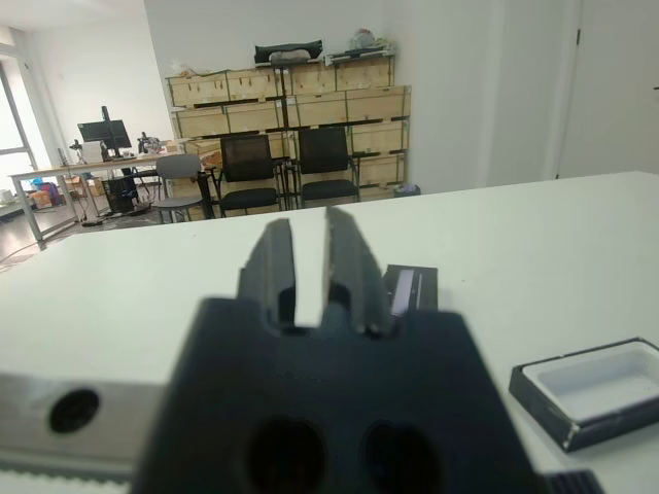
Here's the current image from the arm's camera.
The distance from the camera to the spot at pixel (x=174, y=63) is 2.62 m.
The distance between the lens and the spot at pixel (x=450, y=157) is 2.51 m.
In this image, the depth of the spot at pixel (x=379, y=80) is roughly 2.54 m.
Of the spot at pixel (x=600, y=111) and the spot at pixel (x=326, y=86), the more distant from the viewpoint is the spot at pixel (x=326, y=86).
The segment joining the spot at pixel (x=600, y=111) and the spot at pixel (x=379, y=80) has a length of 1.52 m.
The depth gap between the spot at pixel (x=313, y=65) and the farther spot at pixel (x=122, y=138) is 0.40 m.
